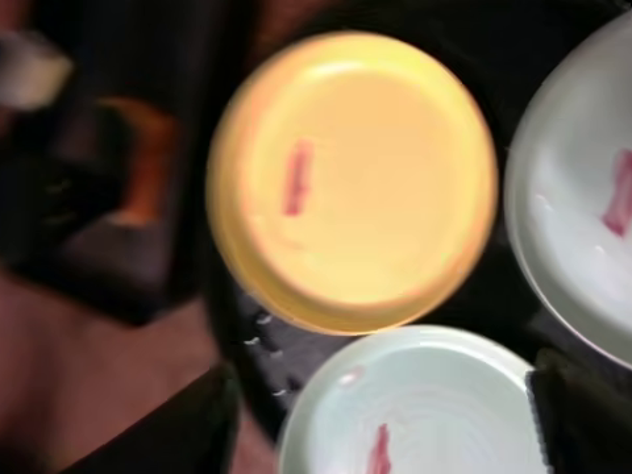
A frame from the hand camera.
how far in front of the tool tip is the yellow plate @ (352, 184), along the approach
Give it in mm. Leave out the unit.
197
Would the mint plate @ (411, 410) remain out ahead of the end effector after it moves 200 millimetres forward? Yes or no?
No.
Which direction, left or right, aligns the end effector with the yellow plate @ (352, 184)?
left
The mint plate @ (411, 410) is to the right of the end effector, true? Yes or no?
Yes.
